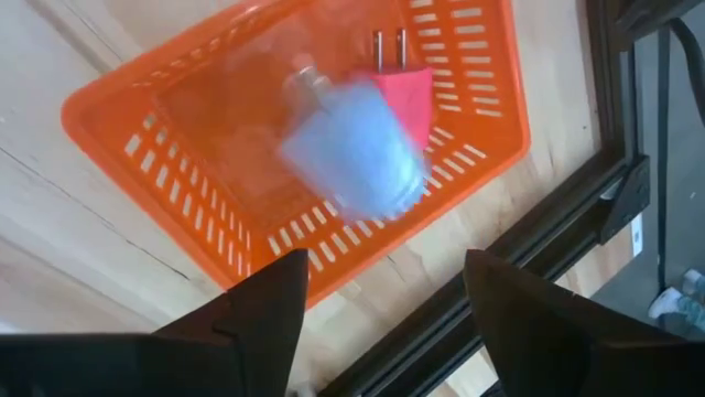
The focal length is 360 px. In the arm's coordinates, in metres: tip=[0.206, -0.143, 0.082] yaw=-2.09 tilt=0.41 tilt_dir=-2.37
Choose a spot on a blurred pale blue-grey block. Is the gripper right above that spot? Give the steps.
Blurred pale blue-grey block: pixel (353, 149)
Spot straight below the gripper: (319, 178)
Offset right in the picture ≈ 0.014 m
Offset up in the picture ≈ 0.015 m
Picture right, in the arm's axes = (cos(yaw), sin(yaw)) = (cos(-2.09), sin(-2.09)) = (-0.496, -0.868)
Picture up, in the arm's axes = (-sin(yaw), cos(yaw)) = (0.868, -0.496)
Move = offset right × picture right + offset up × picture up = 0.014 × (-0.496, -0.868) + 0.015 × (0.868, -0.496) = (0.006, -0.020) m
New position = tip + move = (0.206, -0.143) + (0.006, -0.020) = (0.212, -0.163) m
Distance to move = √(0.006² + (-0.020)²) = 0.021 m
Lined up (within 0.02 m)? 0.021 ≥ 0.02, so no
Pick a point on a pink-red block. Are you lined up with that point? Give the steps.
Pink-red block: pixel (413, 94)
Spot straight below the gripper: (319, 178)
Offset right in the picture ≈ 0.046 m
Offset up in the picture ≈ 0.034 m
Picture right, in the arm's axes = (cos(yaw), sin(yaw)) = (cos(-2.09), sin(-2.09)) = (-0.496, -0.868)
Picture up, in the arm's axes = (-sin(yaw), cos(yaw)) = (0.868, -0.496)
Move = offset right × picture right + offset up × picture up = 0.046 × (-0.496, -0.868) + 0.034 × (0.868, -0.496) = (0.007, -0.057) m
New position = tip + move = (0.206, -0.143) + (0.007, -0.057) = (0.213, -0.200) m
Distance to move = √(0.007² + (-0.057)²) = 0.057 m
Lined up (within 0.02 m)? 0.057 ≥ 0.02, so no
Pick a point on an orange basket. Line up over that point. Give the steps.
Orange basket: pixel (275, 238)
Spot straight below the gripper: (319, 178)
Offset right in the picture ≈ -0.020 m
Offset up in the picture ≈ -0.039 m
Picture right, in the arm's axes = (cos(yaw), sin(yaw)) = (cos(-2.09), sin(-2.09)) = (-0.496, -0.868)
Picture up, in the arm's axes = (-sin(yaw), cos(yaw)) = (0.868, -0.496)
Move = offset right × picture right + offset up × picture up = -0.020 × (-0.496, -0.868) + (-0.039) × (0.868, -0.496) = (-0.024, 0.037) m
New position = tip + move = (0.206, -0.143) + (-0.024, 0.037) = (0.182, -0.106) m
Distance to move = √((-0.024)² + 0.037²) = 0.044 m
Already lined up (within 0.02 m)? 0.044 ≥ 0.02, so no
